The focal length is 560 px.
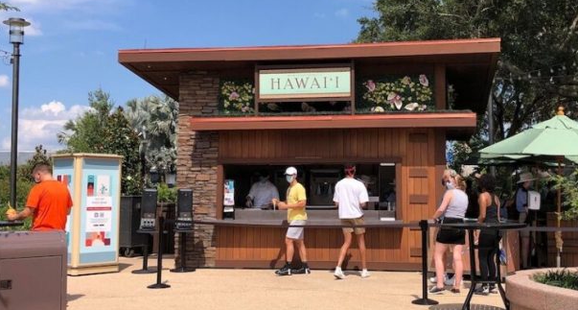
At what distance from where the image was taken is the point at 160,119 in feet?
106

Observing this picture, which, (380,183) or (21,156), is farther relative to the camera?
(21,156)

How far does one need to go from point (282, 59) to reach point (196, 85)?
1.83 metres

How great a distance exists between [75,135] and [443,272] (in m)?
38.1

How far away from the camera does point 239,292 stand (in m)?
7.72

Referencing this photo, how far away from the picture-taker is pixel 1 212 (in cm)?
1213

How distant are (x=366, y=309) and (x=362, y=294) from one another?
106 centimetres

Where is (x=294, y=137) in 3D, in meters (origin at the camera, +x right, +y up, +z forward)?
(0.11, 0.32, 10.40)

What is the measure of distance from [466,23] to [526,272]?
14.6 metres

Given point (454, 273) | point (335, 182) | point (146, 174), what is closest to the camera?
point (454, 273)

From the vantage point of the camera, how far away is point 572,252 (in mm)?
10174

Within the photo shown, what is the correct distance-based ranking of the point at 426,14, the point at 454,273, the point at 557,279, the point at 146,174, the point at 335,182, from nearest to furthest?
the point at 557,279 → the point at 454,273 → the point at 335,182 → the point at 426,14 → the point at 146,174

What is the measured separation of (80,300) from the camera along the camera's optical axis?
283 inches

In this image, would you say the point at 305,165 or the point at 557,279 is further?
the point at 305,165

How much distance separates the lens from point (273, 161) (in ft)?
34.2

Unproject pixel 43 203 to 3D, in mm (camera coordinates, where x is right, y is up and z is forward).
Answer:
(-2889, -578, 6701)

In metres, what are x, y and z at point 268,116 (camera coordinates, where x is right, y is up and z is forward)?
(-0.36, 0.69, 10.27)

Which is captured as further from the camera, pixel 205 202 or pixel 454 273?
pixel 205 202

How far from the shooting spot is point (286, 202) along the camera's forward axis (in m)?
10.1

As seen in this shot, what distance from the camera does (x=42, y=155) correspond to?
2670cm

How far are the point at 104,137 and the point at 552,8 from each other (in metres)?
17.6

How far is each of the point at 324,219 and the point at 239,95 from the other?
2.83 m

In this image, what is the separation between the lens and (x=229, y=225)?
9865 mm
